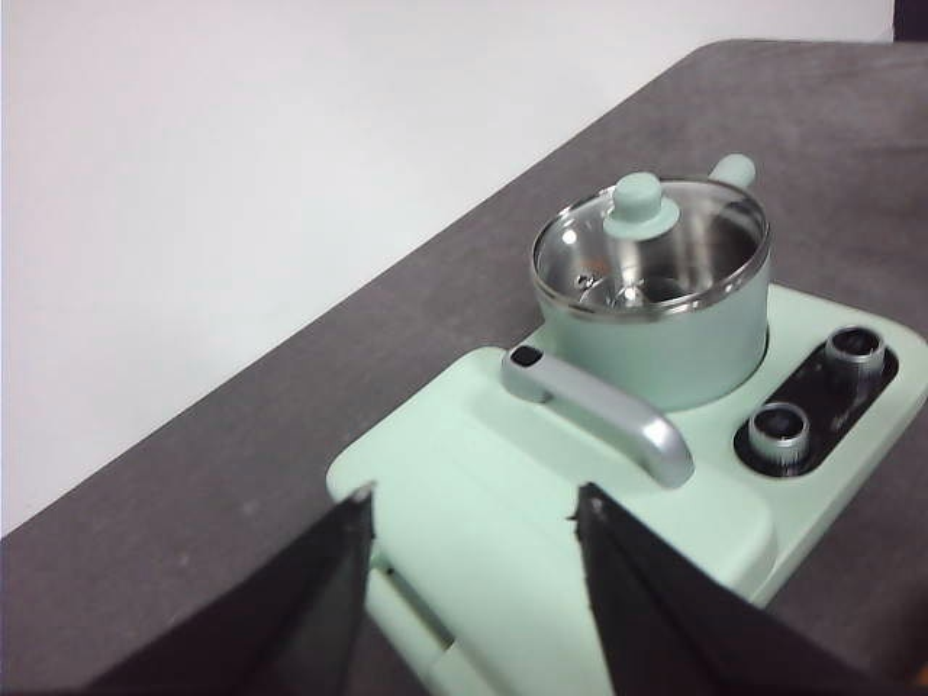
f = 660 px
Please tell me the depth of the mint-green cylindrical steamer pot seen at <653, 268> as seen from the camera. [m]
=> 0.436
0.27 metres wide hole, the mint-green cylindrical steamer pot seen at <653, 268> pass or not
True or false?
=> true
